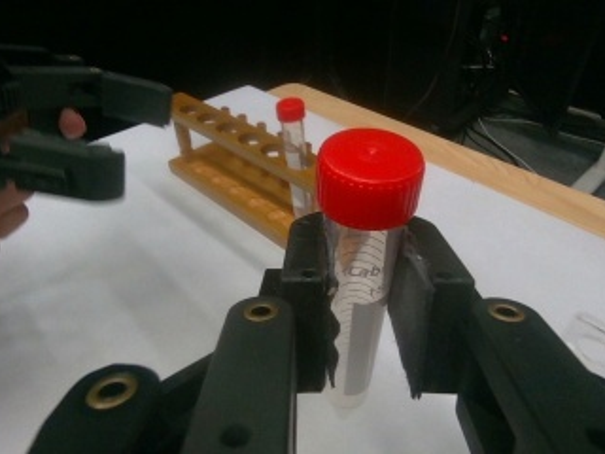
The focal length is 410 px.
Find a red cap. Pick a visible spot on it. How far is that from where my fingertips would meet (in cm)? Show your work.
Where the fingertips would meet: pixel (351, 250), depth ≈ 11.2 cm
Red cap: pixel (371, 163), depth ≈ 6.4 cm
Forward = object depth − fingertip depth = 6.4 − 11.2 = -4.8 cm
Right of the fingertips ≈ -0.1 cm
Down from the fingertips ≈ -1.6 cm
Total distance = √(forward² + right² + down²) = √((-4.8)² + (-0.1)² + (-1.6)²) = 5.1 cm
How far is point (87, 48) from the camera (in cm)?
108.9
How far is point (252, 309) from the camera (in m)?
0.069
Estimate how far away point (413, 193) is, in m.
0.067
